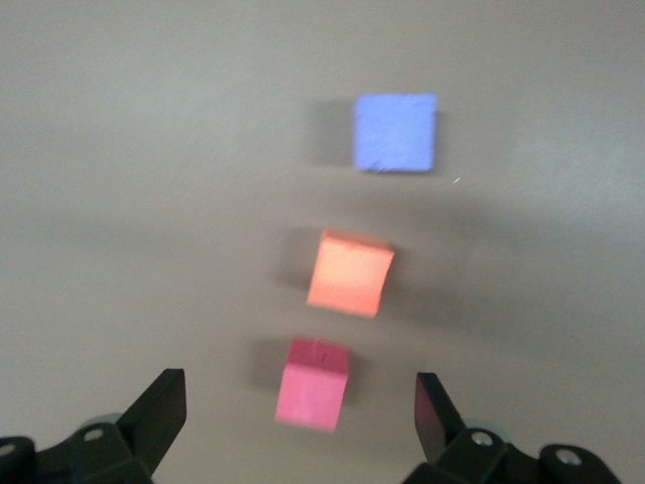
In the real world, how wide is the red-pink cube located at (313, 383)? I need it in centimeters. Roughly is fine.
6 cm
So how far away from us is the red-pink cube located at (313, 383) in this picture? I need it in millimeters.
370 mm
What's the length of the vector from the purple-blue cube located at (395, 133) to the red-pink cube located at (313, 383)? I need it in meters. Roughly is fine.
0.24 m
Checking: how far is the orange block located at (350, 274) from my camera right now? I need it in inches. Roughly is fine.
14 in
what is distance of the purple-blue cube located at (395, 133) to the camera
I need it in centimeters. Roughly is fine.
32 cm
